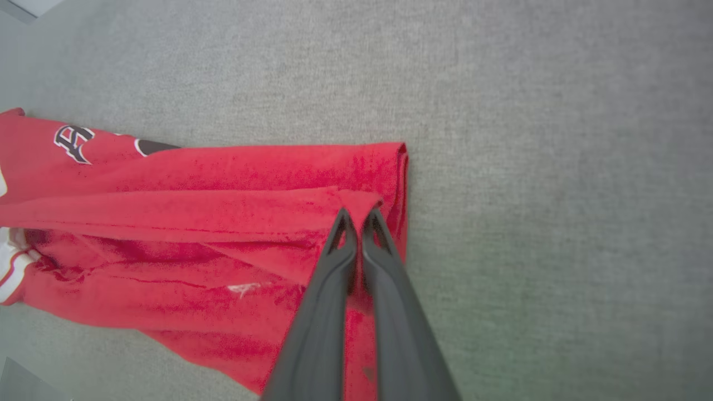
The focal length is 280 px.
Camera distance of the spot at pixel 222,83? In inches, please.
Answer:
About 7.3in.
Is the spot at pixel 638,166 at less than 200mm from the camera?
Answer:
Yes.
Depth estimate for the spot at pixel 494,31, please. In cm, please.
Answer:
About 13.9cm.
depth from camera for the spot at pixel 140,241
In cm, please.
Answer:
About 16.8cm.
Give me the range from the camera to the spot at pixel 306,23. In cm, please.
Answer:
About 17.8cm.
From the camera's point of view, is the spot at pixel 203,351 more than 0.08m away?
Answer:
Yes.
